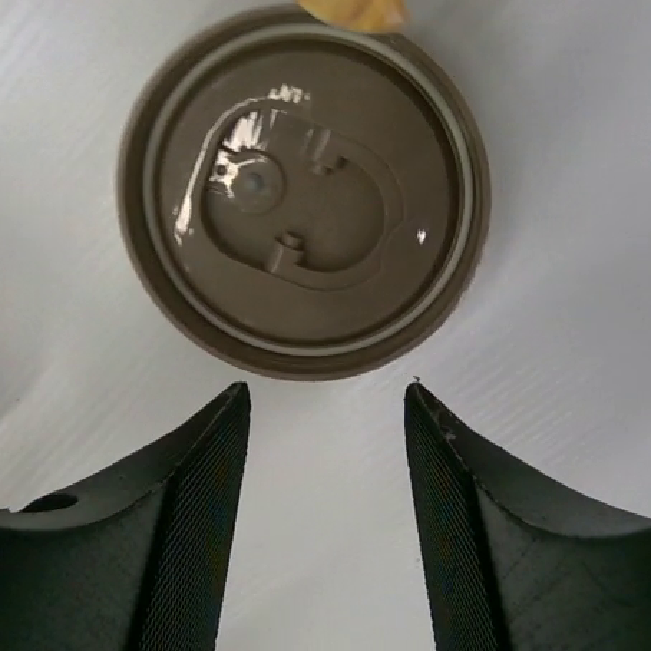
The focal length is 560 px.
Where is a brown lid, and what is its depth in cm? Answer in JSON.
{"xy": [304, 177], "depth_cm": 17.7}
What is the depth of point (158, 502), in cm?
7.4
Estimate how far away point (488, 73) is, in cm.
17.0
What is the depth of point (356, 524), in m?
0.235
